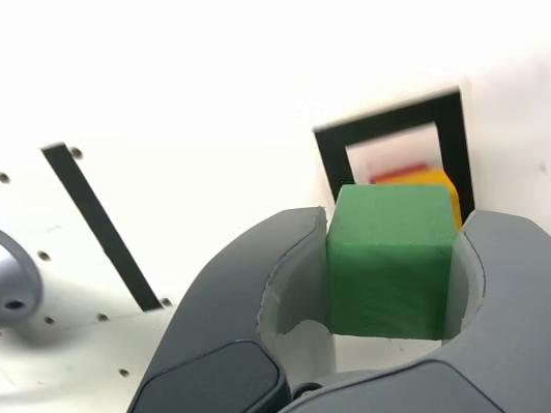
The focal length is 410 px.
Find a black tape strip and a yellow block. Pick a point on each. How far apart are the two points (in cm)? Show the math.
Black tape strip: at (58, 155), depth ≈ 28.7 cm
Yellow block: at (424, 176), depth ≈ 26.4 cm
Offset across the image ≈ 25.6 cm
Depth offset = 28.7 − 26.4 = 2.3 cm
Straight-line distance = √(offset across the image² + depth offset²) = √(25.6² + 2.3²) = 25.7 cm
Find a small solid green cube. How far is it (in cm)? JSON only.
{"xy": [389, 297], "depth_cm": 11.6}
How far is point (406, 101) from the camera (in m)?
0.26
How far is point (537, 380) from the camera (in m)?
0.06
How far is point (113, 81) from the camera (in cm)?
26.1
